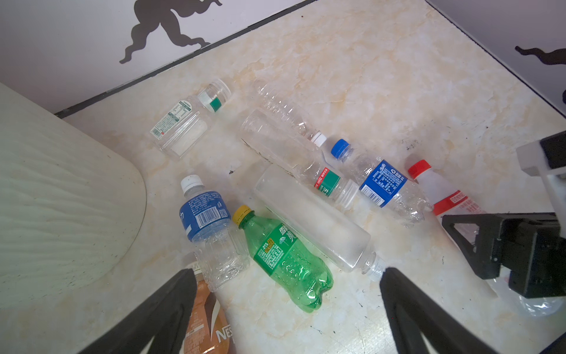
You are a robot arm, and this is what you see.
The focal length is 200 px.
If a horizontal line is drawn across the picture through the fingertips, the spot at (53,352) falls below it.
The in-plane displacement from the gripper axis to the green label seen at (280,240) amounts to 5 mm left and 110 mm down.
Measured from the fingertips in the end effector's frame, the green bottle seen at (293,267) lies 12 mm right, 131 mm down and 112 mm forward.
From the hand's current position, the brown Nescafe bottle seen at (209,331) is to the left.
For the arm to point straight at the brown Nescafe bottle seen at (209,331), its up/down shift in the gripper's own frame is 187 mm down.
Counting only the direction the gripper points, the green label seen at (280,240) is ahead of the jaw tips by 134 mm.
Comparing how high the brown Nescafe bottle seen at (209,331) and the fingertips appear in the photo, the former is lower.
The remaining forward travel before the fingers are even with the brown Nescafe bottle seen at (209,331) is 72 mm.
